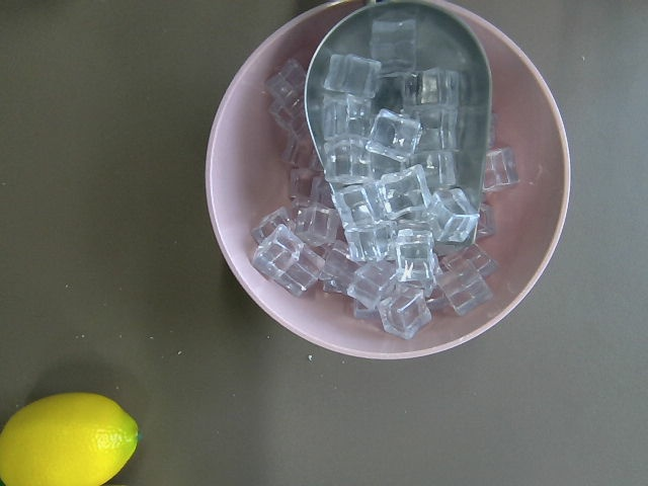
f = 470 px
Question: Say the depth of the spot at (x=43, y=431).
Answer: About 30.3 cm

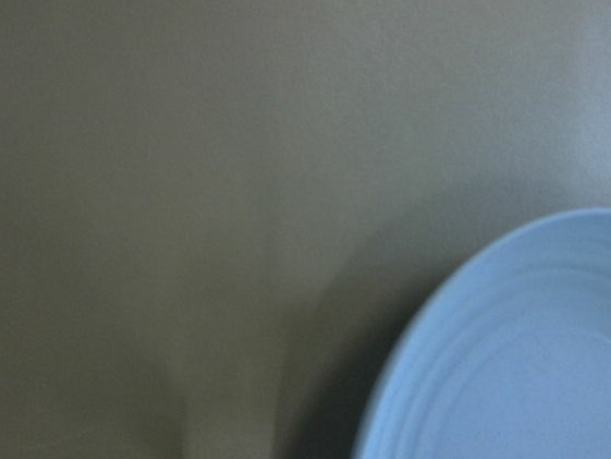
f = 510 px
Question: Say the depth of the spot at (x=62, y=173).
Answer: About 15.7 cm

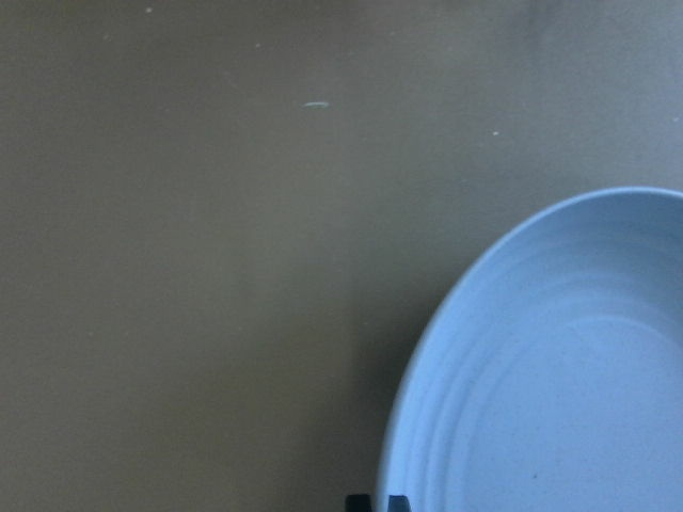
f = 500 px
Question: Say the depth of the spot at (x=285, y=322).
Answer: About 18.3 cm

